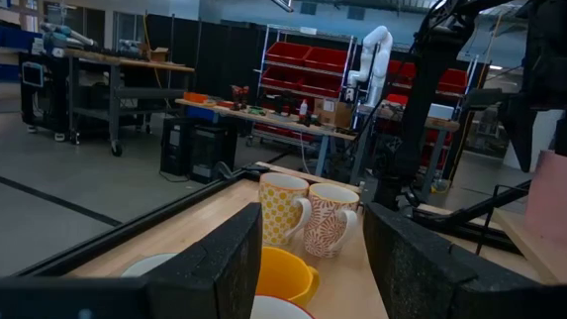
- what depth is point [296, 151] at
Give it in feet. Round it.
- Looks like 17 feet.
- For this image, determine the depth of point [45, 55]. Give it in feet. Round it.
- I'd estimate 13 feet.
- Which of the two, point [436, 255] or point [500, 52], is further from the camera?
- Point [500, 52], I'd say.
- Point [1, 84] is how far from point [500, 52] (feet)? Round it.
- Around 24 feet.
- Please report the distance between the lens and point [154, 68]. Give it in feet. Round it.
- About 14 feet.
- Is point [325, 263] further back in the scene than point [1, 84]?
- no
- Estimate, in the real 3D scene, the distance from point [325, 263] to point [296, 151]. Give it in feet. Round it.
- Close to 16 feet.
